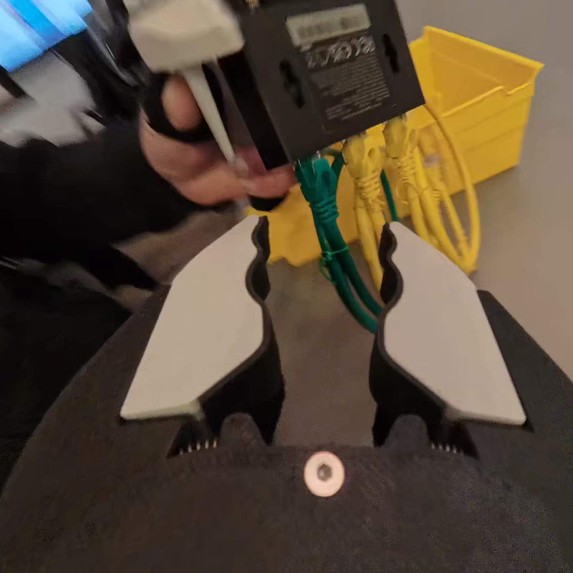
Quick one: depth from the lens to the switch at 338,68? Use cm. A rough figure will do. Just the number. 12
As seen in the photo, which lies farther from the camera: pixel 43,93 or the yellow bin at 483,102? pixel 43,93
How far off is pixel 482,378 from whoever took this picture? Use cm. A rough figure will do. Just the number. 7
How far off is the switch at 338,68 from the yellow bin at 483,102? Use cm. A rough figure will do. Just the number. 20
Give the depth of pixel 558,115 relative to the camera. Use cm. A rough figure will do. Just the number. 32
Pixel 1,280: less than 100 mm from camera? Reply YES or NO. NO
